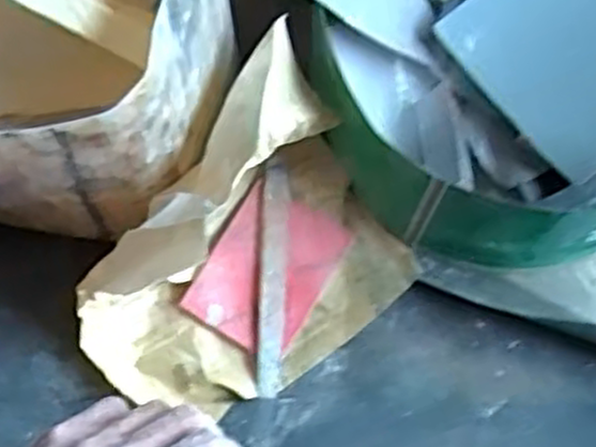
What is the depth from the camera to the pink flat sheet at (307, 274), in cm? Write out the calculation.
Edges: (309, 202), (225, 338)
True size across the line of sight ≈ 10.5 cm
Size in pixels = √((309 − 225)² + (338 − 202)²) = 160 px
Focal length ≈ 840 px
Distance = focal length × true size / size in pixels = 840 × 10.5 / 160 = 55.1 cm
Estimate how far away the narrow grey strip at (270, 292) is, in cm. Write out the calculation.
Edges: (276, 156), (267, 399)
True size across the line of sight ≈ 15.8 cm
Size in pixels = √((276 − 267)² + (399 − 156)²) = 243 px
Distance = focal length × true size / size in pixels = 840 × 15.8 / 243 = 54.6 cm
